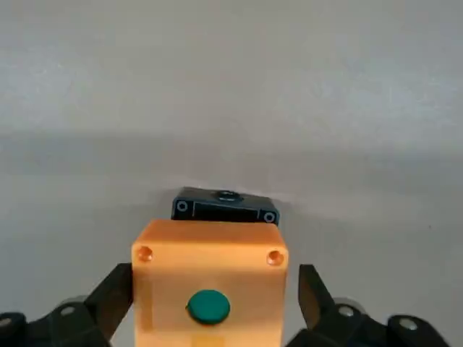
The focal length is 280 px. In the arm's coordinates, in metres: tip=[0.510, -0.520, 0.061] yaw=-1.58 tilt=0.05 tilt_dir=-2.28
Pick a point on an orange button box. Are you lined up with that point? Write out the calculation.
Orange button box: at (210, 285)
Where the gripper would land: (217, 268)
Offset right in the picture ≈ -0.003 m
Offset up in the picture ≈ 0.003 m
Picture right, in the arm's axes = (cos(yaw), sin(yaw)) = (cos(-1.58), sin(-1.58)) = (-0.009, -1.000)
Picture up, in the arm's axes = (-sin(yaw), cos(yaw)) = (1.000, -0.009)
Move = offset right × picture right + offset up × picture up = -0.003 × (-0.009, -1.000) + 0.003 × (1.000, -0.009) = (0.003, 0.003) m
Goal = tip + move = (0.510, -0.520) + (0.003, 0.003) = (0.513, -0.517) m
Distance to move = √(0.003² + 0.003²) = 0.004 m
Lined up (within 0.02 m)? 0.004 < 0.02, so yes
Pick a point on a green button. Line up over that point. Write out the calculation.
Green button: at (209, 307)
Where the gripper would land: (217, 268)
Offset right in the picture ≈ -0.004 m
Offset up in the picture ≈ -0.008 m
Picture right, in the arm's axes = (cos(yaw), sin(yaw)) = (cos(-1.58), sin(-1.58)) = (-0.009, -1.000)
Picture up, in the arm's axes = (-sin(yaw), cos(yaw)) = (1.000, -0.009)
Move = offset right × picture right + offset up × picture up = -0.004 × (-0.009, -1.000) + (-0.008) × (1.000, -0.009) = (-0.008, 0.004) m
Goal = tip + move = (0.510, -0.520) + (-0.008, 0.004) = (0.502, -0.516) m
Distance to move = √((-0.008)² + 0.004²) = 0.009 m
Lined up before the move (within 0.02 m)? 0.009 < 0.02, so yes
